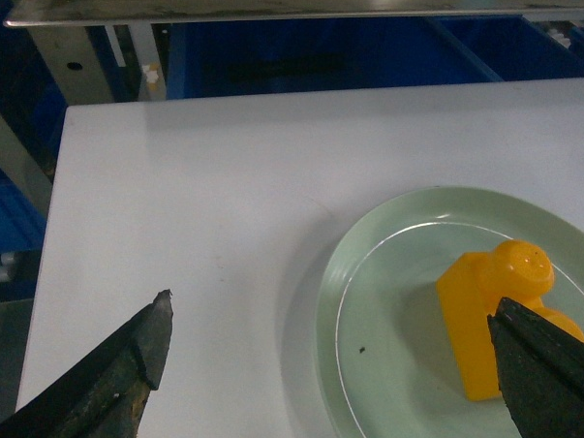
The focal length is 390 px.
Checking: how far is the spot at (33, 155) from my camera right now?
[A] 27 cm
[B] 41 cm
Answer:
[B] 41 cm
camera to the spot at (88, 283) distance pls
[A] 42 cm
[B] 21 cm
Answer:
[B] 21 cm
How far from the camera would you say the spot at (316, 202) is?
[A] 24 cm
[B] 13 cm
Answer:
[A] 24 cm
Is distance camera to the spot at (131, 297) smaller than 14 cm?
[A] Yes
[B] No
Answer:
[B] No
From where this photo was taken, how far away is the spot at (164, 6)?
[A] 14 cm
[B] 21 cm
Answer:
[B] 21 cm
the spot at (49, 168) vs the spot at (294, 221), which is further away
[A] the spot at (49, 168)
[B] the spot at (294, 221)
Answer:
[A] the spot at (49, 168)
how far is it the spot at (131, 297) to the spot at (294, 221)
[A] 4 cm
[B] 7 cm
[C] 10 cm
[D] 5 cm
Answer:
[C] 10 cm
